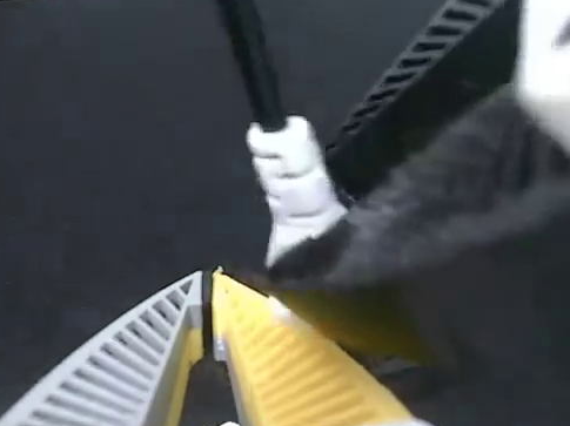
What depth does the camera see the plug at (x=292, y=183) at? Give it in cm. Answer: Roughly 8.7 centimeters from the viewpoint.
how far away is the spot at pixel (x=146, y=332) from the camera in this shot
Give it in cm. Answer: 10.3 centimeters or so.
Please identify which of the spot at pixel (x=327, y=68) and the spot at pixel (x=154, y=418) is nearest the camera. Answer: It looks like the spot at pixel (x=154, y=418) is nearer.
From the camera, how far is the spot at pixel (x=38, y=9)? Give it in cm. Answer: 37.8 centimeters.
